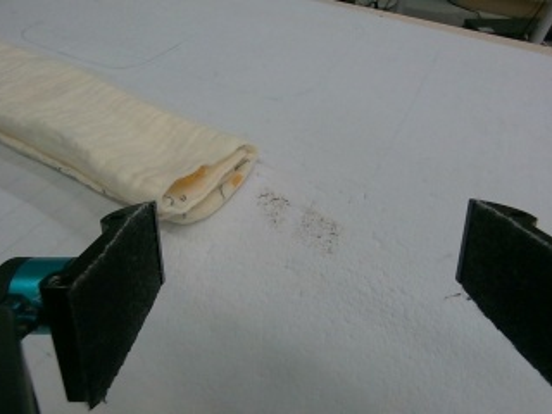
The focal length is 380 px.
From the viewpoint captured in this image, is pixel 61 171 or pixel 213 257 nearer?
pixel 213 257

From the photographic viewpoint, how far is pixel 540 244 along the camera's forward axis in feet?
0.242

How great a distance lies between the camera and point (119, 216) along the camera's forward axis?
8.7cm

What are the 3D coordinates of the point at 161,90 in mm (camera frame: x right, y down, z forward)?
(-85, -86, 275)

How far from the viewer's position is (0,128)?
0.214 m

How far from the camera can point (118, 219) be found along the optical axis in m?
0.085

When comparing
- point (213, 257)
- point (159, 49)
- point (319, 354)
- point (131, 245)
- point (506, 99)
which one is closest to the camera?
point (131, 245)

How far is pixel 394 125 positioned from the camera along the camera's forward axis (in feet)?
0.834

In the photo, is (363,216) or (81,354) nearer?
(81,354)

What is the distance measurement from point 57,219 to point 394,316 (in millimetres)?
168

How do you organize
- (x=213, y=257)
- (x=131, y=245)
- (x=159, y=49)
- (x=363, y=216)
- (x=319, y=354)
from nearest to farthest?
(x=131, y=245), (x=319, y=354), (x=213, y=257), (x=363, y=216), (x=159, y=49)

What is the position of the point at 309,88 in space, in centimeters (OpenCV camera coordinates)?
(2.5, -8.9, 28.2)

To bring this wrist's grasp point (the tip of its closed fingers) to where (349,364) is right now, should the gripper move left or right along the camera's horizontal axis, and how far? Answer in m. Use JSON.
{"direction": "right", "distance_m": 0.021}

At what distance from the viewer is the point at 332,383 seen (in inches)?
5.48

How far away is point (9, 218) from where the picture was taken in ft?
0.616

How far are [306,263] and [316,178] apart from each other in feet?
0.194

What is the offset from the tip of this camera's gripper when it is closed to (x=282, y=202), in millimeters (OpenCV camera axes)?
(-4, -9, 89)

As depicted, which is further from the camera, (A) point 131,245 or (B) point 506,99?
(B) point 506,99

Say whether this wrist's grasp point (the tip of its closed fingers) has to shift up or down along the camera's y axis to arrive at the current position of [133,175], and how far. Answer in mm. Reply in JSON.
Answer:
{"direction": "up", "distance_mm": 22}

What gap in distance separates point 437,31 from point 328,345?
33.6 centimetres

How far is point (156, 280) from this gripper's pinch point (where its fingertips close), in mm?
43

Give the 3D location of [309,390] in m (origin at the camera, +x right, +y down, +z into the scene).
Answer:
(0.012, 0.067, 0.137)

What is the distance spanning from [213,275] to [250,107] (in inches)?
5.44

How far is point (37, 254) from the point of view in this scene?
0.571 ft

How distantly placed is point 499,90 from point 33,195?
326 millimetres

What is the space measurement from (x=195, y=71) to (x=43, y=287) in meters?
0.265

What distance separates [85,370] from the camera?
0.064m
